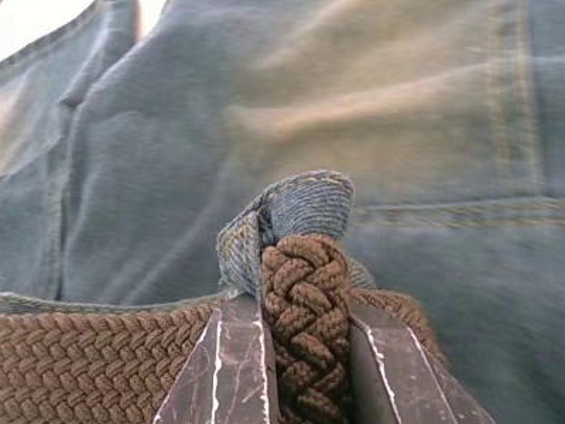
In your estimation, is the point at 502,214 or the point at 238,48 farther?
the point at 238,48

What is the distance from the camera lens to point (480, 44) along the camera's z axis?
0.650 ft

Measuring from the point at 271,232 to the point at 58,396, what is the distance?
0.194ft

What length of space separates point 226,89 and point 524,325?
0.542 feet

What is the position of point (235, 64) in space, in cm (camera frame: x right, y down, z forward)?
(-2.2, -6.7, 25.9)

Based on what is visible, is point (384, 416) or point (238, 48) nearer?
point (384, 416)

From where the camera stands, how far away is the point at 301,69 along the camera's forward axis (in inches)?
9.26

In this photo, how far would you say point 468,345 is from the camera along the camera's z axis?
132 millimetres

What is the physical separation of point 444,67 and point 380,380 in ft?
0.51

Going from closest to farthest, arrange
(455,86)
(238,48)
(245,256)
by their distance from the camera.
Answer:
(245,256) → (455,86) → (238,48)

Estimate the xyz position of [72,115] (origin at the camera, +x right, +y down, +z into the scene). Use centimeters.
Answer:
(-10.6, -4.9, 27.9)

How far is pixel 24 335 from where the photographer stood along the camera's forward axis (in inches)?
4.88

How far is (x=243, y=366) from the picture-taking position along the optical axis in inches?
2.67

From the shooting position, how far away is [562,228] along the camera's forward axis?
0.14m

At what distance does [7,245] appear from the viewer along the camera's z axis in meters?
0.24

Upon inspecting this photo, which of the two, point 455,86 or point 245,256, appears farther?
point 455,86

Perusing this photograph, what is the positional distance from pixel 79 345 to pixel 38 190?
0.15 meters

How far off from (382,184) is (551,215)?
50 millimetres

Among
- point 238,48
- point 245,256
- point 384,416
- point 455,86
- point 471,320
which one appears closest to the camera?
point 384,416

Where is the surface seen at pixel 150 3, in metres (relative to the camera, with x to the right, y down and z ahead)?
(-0.086, -0.135, 0.366)

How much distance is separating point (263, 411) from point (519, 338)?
0.09m

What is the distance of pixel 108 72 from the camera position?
11.22 inches

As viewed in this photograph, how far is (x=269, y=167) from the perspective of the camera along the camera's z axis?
205 mm
